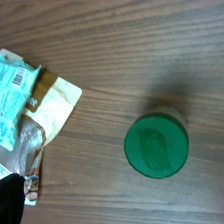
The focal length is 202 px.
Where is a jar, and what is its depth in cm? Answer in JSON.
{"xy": [155, 146], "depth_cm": 20.0}
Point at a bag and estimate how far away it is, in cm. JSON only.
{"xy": [12, 130], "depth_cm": 28.3}
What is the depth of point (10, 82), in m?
0.29
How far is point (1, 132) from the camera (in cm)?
28.5
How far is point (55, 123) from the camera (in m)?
0.30
